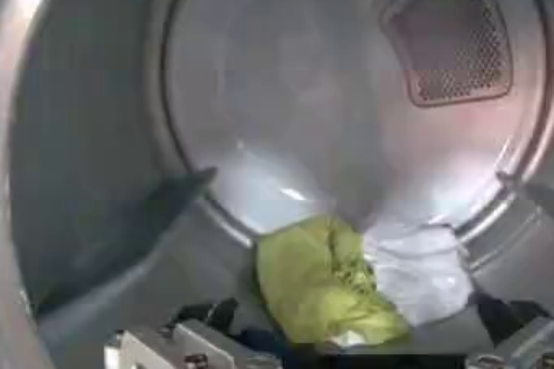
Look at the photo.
Guess how far the yellow-green garment @ <327, 304> is from the lens. Give it in centimetres.
=> approx. 7 cm
